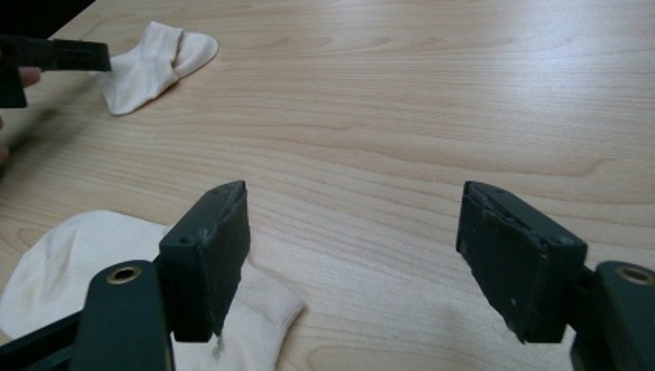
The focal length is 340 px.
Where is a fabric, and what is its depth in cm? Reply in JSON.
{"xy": [172, 53], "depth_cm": 29.5}
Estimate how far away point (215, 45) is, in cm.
31.0
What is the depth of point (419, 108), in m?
0.208
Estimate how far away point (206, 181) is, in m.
0.219
